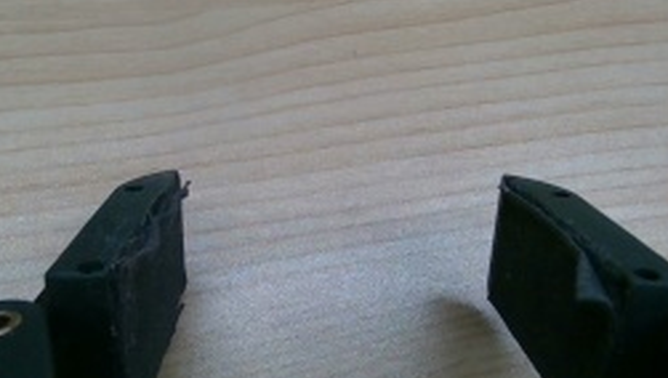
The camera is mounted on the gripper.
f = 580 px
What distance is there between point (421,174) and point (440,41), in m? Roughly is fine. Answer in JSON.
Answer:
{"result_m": 0.05}
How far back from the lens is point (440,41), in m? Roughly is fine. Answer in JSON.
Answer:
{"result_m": 0.16}
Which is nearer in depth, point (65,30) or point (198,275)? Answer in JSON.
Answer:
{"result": "point (198,275)"}
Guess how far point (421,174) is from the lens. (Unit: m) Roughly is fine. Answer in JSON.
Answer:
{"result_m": 0.13}
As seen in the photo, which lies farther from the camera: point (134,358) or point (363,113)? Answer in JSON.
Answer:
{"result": "point (363,113)"}
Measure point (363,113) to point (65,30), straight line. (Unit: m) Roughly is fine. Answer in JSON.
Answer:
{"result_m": 0.08}
